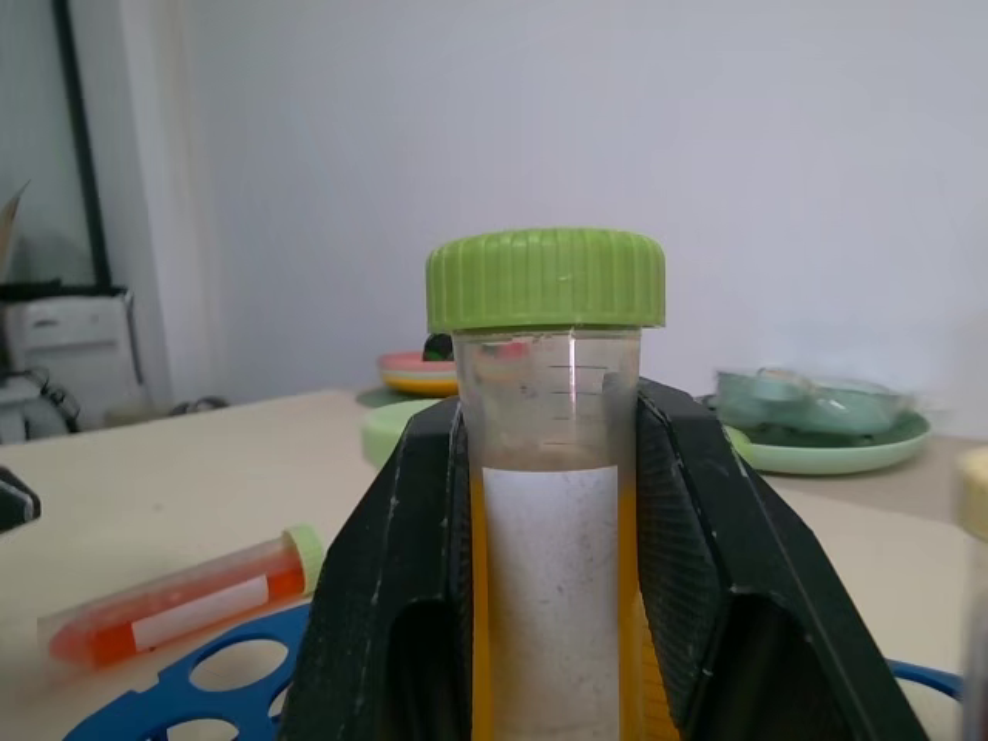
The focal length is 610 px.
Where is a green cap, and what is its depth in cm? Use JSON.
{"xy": [533, 277], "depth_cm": 7.2}
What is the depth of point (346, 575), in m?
0.062
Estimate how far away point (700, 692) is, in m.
0.064
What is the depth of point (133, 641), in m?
0.253
